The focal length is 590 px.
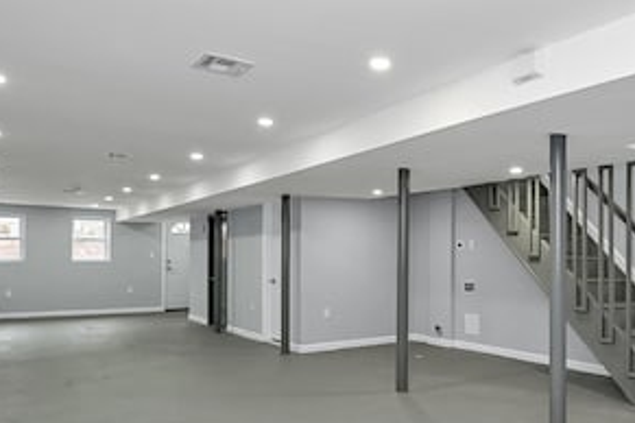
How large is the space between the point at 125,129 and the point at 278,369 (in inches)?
124

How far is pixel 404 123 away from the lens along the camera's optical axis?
14.8 ft

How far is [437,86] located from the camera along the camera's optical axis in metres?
4.11

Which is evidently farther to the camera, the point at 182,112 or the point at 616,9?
the point at 182,112

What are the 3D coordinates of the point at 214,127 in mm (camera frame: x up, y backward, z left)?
(755, -5792, 877)

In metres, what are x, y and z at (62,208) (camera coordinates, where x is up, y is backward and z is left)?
(-0.01, -14.47, 5.46)

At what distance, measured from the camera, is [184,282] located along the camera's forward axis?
15.4m

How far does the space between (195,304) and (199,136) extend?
7.41m

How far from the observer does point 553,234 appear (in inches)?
160

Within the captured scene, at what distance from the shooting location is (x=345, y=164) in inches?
230

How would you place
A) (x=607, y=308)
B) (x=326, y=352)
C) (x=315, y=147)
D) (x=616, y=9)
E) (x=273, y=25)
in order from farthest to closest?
(x=326, y=352) → (x=315, y=147) → (x=607, y=308) → (x=273, y=25) → (x=616, y=9)

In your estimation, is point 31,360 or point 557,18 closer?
point 557,18

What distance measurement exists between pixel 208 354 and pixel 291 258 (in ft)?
5.73

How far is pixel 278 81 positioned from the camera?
167 inches

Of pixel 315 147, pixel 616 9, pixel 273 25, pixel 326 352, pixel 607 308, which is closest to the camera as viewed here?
pixel 616 9

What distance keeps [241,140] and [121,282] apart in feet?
31.3

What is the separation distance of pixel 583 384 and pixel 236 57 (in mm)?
4626

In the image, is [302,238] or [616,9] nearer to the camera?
[616,9]

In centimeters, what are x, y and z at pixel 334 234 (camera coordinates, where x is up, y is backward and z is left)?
(-36, -878, -33)

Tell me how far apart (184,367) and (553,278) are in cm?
502

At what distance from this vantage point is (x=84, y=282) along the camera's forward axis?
14424 millimetres

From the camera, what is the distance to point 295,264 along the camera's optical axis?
864 cm

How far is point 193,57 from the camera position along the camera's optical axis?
12.7ft
